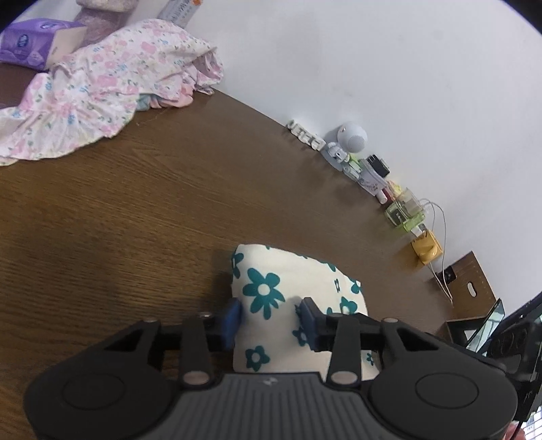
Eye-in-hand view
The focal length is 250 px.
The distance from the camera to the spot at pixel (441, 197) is 36 inches.
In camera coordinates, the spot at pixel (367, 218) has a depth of 22 inches.
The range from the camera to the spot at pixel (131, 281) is 6 inches.
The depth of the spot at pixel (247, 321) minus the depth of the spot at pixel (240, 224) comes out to -5 inches.
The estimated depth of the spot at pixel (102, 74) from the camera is 8 inches.
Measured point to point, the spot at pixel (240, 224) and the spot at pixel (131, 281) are 5 inches apart.
